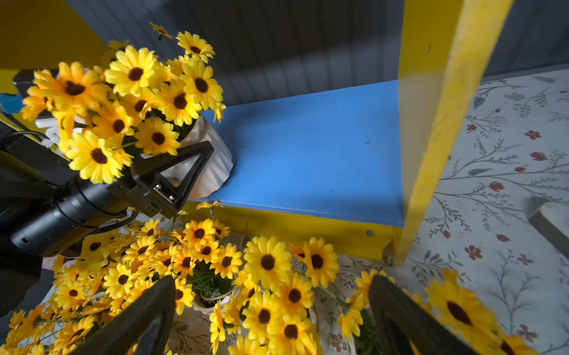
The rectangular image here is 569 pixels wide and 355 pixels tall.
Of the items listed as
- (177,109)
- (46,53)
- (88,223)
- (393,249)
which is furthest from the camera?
(46,53)

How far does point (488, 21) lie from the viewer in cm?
6.6

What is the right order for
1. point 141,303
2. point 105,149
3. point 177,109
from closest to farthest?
point 141,303
point 105,149
point 177,109

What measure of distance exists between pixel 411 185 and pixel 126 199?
257mm

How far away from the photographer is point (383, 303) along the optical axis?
0.087 meters

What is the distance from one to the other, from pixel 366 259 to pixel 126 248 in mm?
381

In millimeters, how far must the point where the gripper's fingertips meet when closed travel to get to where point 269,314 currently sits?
111

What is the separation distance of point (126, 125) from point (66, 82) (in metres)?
0.047

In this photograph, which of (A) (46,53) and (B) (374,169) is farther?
(A) (46,53)

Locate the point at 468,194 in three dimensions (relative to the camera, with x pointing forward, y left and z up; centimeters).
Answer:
(30.0, -29.2, -2.9)

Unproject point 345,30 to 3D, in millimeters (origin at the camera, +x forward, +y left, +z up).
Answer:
(426, -150, 286)

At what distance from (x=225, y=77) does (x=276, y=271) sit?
56.8cm

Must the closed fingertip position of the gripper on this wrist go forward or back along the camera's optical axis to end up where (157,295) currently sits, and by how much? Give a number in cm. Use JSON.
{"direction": "back", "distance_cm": 2.1}

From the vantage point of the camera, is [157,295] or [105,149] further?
[105,149]

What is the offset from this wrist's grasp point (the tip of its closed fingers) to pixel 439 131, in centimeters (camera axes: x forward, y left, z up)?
(0.6, -8.3, 7.1)

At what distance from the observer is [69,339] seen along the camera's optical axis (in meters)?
0.227

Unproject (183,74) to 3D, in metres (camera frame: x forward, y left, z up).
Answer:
(0.172, 0.080, 0.081)

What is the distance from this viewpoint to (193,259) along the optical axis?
0.227 metres

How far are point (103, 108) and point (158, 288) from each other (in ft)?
0.486

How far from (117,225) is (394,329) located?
0.362 meters

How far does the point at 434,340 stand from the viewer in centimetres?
6.1

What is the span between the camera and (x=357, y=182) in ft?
0.719

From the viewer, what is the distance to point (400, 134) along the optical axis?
0.753 ft

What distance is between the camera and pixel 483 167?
313mm

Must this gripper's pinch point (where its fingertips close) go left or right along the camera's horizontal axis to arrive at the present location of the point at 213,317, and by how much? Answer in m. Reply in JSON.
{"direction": "left", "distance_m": 0.063}

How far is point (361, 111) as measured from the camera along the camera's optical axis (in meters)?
0.275

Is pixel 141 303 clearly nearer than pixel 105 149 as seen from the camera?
Yes
